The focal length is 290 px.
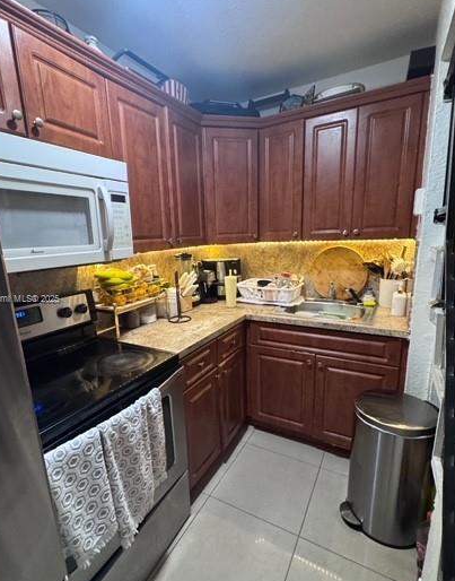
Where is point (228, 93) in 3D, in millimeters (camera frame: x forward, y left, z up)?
(2458, 0, 1605)

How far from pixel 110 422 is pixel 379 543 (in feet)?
4.78

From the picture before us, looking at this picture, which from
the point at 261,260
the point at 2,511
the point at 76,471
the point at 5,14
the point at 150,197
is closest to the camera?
the point at 2,511

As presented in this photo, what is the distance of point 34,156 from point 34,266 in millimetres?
397

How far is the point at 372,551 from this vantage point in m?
1.40

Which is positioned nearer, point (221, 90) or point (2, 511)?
point (2, 511)

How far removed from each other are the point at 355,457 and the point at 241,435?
885mm

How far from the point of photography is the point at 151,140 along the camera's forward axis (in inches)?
68.8

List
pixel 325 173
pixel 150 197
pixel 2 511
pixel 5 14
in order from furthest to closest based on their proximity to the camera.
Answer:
pixel 325 173, pixel 150 197, pixel 5 14, pixel 2 511

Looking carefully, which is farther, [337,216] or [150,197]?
[337,216]

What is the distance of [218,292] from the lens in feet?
8.15

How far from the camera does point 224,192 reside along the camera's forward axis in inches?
89.8

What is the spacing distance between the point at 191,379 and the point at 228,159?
163cm

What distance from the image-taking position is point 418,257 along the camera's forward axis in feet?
5.19

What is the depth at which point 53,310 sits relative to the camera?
133 cm

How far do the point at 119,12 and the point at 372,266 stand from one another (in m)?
2.14

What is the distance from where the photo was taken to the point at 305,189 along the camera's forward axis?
85.4 inches

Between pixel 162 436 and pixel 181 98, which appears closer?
pixel 162 436

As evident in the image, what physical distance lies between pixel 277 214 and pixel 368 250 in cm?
73

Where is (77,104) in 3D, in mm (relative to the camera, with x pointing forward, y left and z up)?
(1322, 682, 836)

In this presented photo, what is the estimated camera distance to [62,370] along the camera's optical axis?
1232mm

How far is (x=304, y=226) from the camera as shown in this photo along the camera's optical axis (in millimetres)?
2209

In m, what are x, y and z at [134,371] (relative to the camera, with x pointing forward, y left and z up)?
(1.18, 0.38, -0.33)
